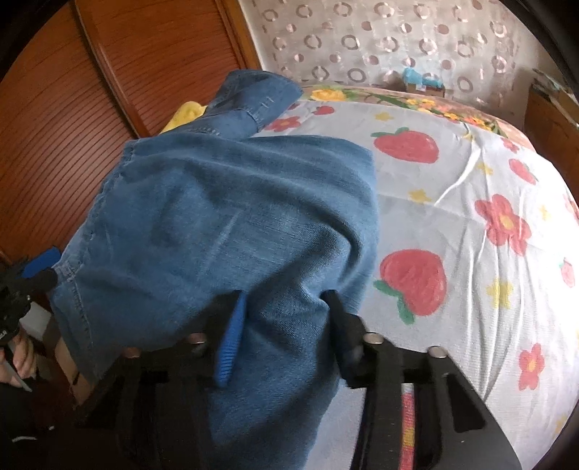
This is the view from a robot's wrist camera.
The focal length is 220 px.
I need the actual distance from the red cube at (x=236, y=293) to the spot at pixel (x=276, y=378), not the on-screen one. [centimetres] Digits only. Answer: no red cube in this image
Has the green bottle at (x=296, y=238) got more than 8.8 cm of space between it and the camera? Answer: not in this picture
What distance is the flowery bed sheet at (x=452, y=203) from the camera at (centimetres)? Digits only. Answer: 14.6
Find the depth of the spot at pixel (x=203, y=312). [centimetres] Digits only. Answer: 10.4
